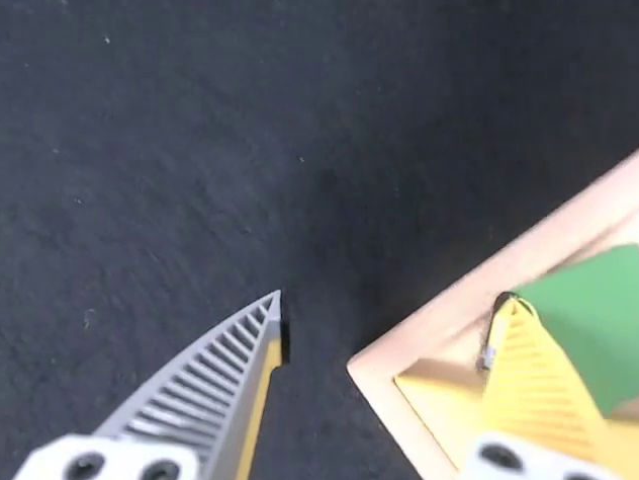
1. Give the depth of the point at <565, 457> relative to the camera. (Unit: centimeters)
approx. 7.2 cm
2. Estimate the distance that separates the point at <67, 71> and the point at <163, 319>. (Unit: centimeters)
approx. 9.1 cm
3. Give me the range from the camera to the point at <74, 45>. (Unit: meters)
approx. 0.154 m
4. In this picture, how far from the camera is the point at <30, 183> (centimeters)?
approx. 16.0 cm
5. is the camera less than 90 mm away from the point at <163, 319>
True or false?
false
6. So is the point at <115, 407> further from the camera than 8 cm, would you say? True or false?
true
